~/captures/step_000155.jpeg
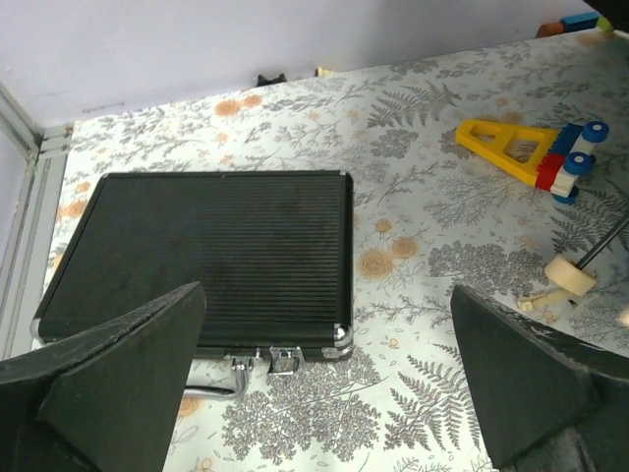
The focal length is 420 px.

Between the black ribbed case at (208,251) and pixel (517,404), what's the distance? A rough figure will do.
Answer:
Close to 36 centimetres.
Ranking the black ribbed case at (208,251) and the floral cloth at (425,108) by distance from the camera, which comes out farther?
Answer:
I'd go with the floral cloth.
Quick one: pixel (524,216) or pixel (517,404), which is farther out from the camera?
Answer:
I think pixel (524,216).
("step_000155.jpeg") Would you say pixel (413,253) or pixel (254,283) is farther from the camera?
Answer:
Pixel (413,253) is further.
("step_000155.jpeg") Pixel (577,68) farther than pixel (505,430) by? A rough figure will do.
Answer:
55 centimetres, approximately.
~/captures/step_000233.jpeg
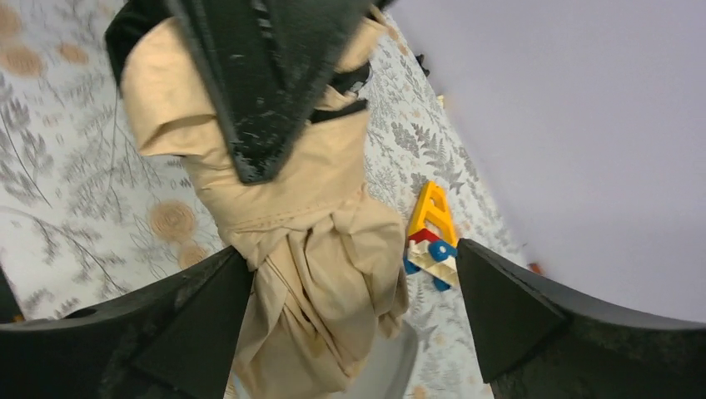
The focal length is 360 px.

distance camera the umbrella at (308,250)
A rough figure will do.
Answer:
I'd say 13 centimetres.
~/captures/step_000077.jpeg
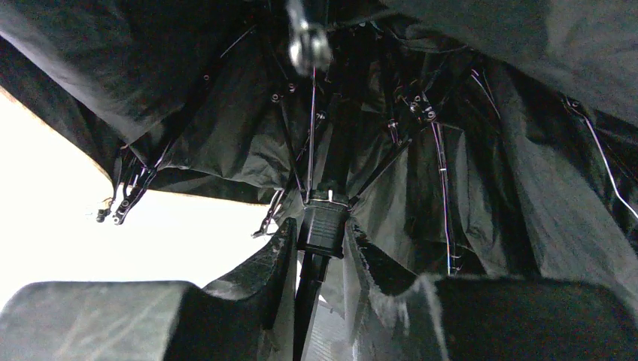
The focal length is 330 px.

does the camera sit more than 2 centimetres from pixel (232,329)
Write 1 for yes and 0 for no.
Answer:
1
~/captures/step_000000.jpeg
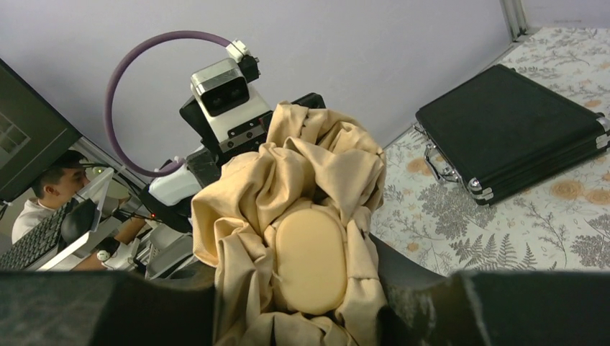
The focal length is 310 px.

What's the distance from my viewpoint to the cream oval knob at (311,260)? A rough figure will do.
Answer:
Roughly 8 centimetres from the viewpoint.
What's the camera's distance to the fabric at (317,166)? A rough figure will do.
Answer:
The fabric at (317,166) sits about 9 centimetres away.
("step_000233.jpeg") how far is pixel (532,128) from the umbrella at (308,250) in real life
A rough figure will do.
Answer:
Approximately 66 centimetres.
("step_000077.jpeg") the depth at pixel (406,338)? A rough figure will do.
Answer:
It's about 3 centimetres away.
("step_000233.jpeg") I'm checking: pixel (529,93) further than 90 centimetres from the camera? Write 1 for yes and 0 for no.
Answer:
0
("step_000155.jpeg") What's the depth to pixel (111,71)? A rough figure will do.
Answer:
The depth is 64 centimetres.
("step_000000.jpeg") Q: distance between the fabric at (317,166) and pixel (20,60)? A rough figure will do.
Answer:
80 centimetres or so.
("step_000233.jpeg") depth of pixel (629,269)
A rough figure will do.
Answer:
It's roughly 64 centimetres from the lens.
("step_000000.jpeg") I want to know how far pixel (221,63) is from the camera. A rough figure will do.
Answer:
Its depth is about 26 centimetres.
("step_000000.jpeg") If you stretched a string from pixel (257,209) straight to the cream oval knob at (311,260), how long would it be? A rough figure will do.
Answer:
2 centimetres or so.
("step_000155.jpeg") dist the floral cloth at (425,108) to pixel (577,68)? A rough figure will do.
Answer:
It comes to 27 centimetres.
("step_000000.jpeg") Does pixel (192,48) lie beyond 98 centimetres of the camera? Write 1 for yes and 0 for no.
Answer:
0
